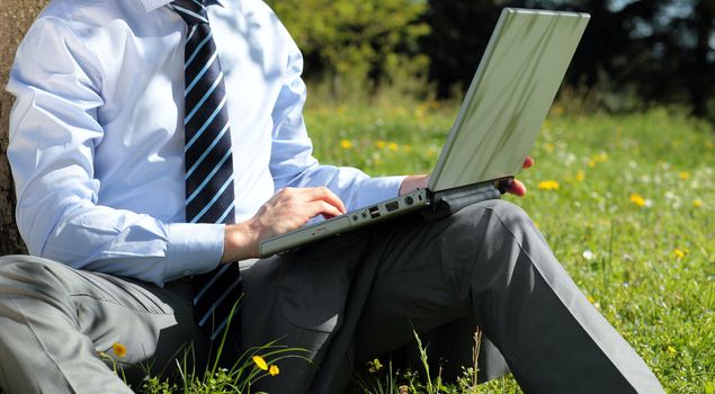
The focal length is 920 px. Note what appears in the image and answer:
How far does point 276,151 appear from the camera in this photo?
2471 millimetres

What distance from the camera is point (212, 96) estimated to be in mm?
2135

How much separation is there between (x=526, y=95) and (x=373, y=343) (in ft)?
2.16

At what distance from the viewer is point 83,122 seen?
197 cm

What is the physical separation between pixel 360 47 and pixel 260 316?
15.7 metres

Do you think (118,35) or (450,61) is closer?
(118,35)

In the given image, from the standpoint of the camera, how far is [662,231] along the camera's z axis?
4148 millimetres

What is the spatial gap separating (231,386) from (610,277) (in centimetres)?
169

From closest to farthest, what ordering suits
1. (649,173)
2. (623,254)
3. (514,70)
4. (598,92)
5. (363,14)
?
(514,70), (623,254), (649,173), (598,92), (363,14)

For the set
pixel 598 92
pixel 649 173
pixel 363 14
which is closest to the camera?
pixel 649 173

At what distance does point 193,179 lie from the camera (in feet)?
6.86

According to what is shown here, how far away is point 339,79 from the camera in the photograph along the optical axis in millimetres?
13523

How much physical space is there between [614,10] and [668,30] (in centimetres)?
116

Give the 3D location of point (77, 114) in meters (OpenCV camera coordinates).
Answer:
(-0.60, -0.18, 1.96)

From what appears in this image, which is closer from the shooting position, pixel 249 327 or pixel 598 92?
pixel 249 327

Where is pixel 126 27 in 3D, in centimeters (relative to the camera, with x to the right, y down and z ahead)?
(-53, -39, 210)

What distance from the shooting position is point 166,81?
2.14m

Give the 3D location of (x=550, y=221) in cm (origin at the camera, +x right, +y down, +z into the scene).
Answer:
(84, 11, 402)

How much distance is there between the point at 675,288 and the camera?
3.09 m

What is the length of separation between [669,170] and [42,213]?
5206mm

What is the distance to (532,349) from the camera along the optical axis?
1.82 meters

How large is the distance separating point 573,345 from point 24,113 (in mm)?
1228
